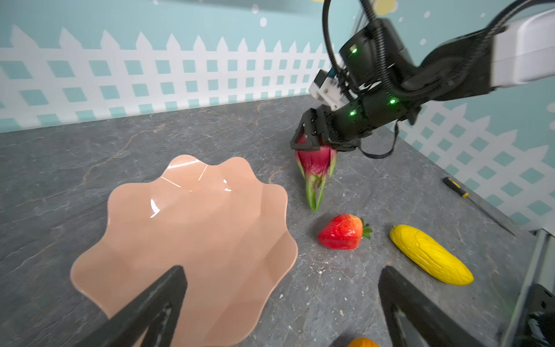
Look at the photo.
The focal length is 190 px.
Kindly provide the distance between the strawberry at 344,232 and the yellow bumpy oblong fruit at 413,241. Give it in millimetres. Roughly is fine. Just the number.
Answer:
138
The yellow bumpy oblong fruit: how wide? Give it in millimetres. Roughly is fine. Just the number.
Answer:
47
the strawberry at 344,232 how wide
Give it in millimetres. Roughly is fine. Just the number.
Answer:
75
